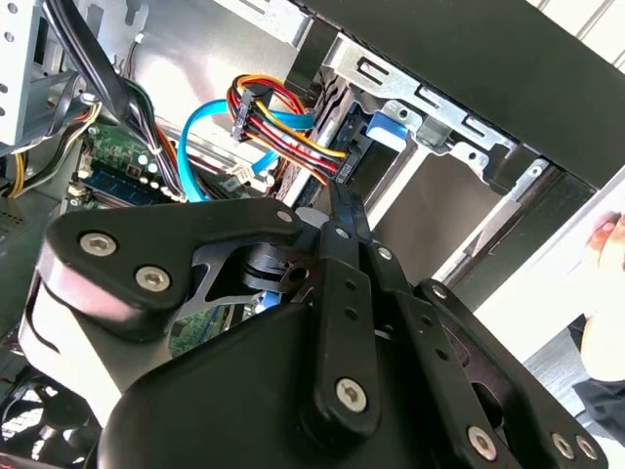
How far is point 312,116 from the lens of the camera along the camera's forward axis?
0.212m

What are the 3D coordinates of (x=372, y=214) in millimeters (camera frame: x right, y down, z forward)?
(29, -8, 182)

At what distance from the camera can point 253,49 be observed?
0.286m

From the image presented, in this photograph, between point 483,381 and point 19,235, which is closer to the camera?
point 483,381

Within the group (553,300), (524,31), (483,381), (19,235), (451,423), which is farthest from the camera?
(553,300)

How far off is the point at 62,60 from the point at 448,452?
338 millimetres

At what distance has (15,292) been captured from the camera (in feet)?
1.116

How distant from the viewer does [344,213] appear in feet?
0.450

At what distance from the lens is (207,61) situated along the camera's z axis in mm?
291

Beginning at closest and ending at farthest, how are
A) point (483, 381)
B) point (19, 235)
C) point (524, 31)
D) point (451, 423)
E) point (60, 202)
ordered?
point (451, 423), point (483, 381), point (524, 31), point (19, 235), point (60, 202)

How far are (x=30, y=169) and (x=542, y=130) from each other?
0.372 metres

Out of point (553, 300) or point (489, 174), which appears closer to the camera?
point (489, 174)

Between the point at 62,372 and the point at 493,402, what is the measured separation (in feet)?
0.321

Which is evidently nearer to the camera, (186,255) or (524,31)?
(186,255)

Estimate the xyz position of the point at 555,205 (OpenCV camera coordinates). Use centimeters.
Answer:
(10.0, -1.1, 15.7)

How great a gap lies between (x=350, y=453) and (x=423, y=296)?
6.2 cm

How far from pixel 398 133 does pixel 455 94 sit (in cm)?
2.7

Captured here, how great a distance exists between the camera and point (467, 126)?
0.479ft

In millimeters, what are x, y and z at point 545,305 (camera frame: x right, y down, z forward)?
(251, 78, 411)

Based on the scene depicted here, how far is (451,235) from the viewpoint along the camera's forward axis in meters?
0.221

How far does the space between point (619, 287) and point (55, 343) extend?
17.97 inches

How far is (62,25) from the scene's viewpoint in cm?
16.6

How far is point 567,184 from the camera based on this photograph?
0.153 meters
